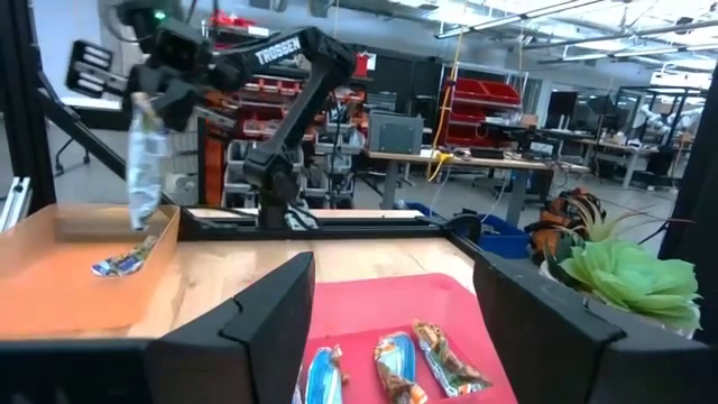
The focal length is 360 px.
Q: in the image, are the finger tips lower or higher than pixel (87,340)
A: Higher.
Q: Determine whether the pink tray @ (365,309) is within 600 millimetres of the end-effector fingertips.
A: Yes.
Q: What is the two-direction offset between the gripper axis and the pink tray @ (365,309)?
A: 7 millimetres to the left, 216 millimetres down.
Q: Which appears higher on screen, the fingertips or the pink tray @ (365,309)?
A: The fingertips.
